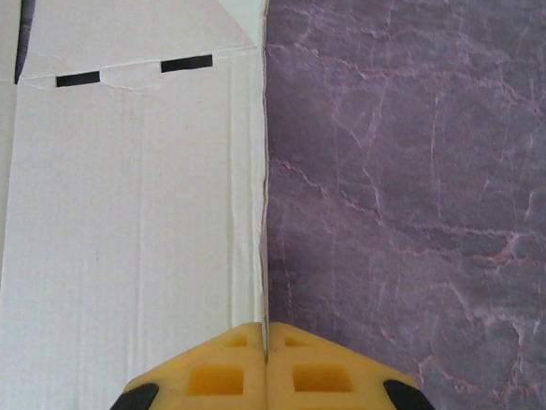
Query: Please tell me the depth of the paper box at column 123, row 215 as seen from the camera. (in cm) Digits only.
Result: 13.0
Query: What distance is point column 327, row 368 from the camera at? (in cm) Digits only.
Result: 7.2
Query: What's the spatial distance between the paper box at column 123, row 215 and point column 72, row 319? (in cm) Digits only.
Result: 4.0
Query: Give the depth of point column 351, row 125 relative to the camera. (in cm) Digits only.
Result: 14.6
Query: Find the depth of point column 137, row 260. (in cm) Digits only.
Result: 12.8
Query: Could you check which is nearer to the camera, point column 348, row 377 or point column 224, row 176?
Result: point column 348, row 377
